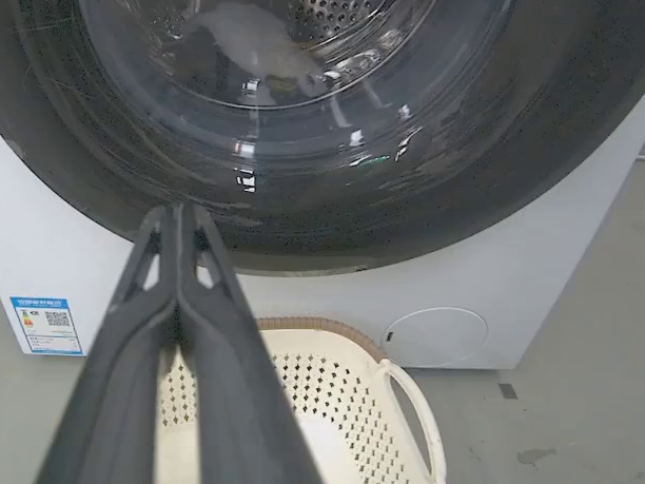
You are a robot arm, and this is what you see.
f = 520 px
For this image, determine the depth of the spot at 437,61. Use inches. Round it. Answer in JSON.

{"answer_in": 17}

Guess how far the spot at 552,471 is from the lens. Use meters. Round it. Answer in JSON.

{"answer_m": 0.66}

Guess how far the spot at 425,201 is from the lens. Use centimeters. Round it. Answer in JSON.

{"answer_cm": 45}

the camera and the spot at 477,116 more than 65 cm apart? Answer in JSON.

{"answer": false}

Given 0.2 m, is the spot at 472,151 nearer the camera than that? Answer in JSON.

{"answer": false}

